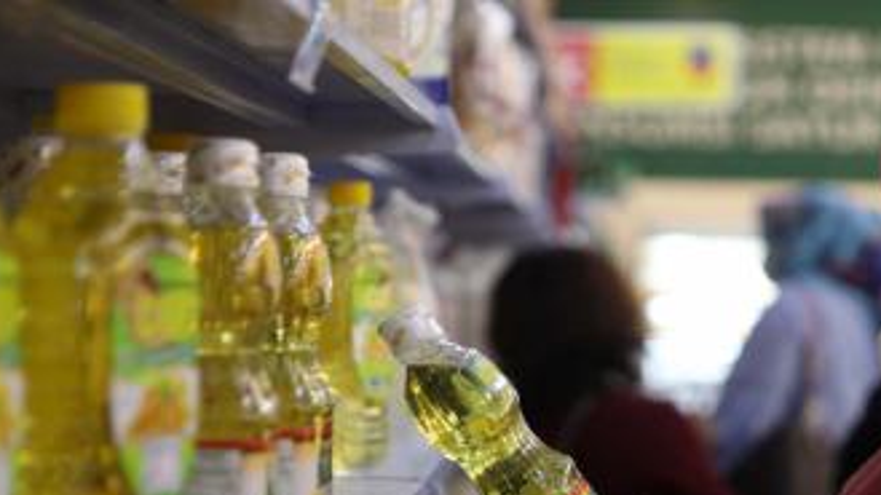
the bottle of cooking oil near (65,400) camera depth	103 cm
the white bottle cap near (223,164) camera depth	117 cm
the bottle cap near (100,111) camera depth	102 cm
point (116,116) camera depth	101 cm
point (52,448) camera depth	102 cm
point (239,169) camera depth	118 cm
